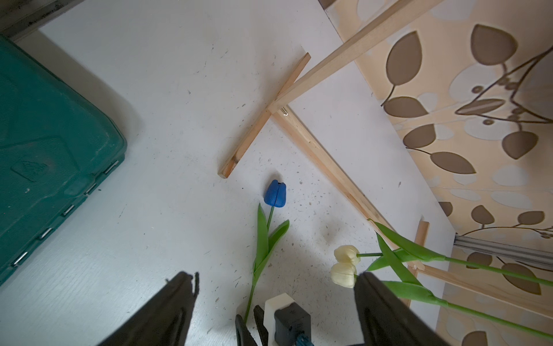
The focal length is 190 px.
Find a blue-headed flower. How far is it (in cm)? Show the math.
Location: (275, 194)
Opposite edges: (272, 206), (281, 182)
Size in pixels = √((281 - 272)² + (206 - 182)²) = 26 px
True size ≈ 4.0 cm
Distance from the camera = focal length × true size / size in pixels = 190 × 4.0 / 26 = 29.2 cm
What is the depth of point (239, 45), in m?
0.32
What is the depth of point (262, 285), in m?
0.32
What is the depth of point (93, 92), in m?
0.22
